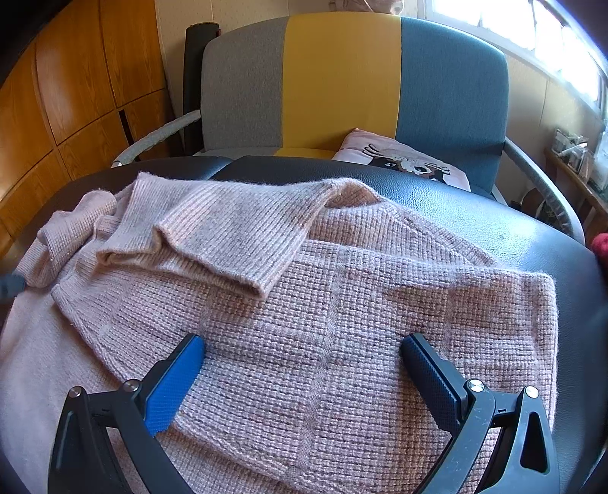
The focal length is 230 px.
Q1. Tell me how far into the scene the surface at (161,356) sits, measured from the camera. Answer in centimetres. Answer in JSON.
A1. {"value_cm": 12.3}

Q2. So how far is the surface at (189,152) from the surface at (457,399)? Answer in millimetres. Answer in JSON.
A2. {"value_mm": 1225}

